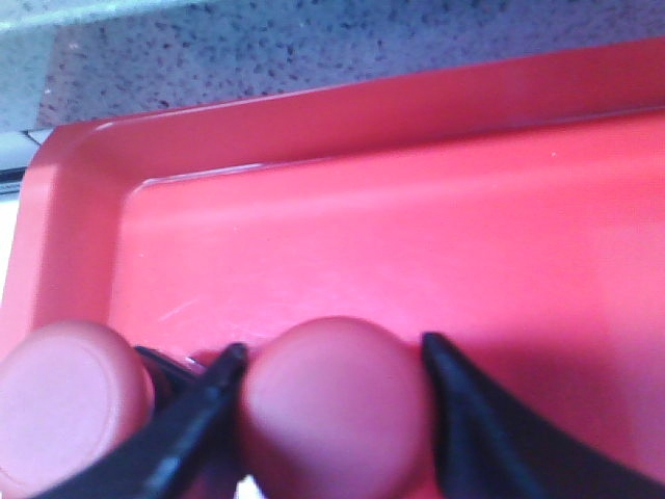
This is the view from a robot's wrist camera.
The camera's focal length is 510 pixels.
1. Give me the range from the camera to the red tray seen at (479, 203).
185 millimeters, roughly.
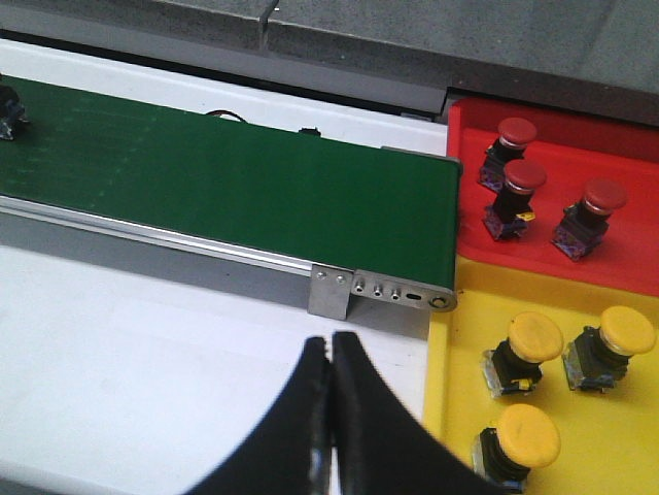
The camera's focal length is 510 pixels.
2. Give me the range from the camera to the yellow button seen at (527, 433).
309 millimeters, roughly.
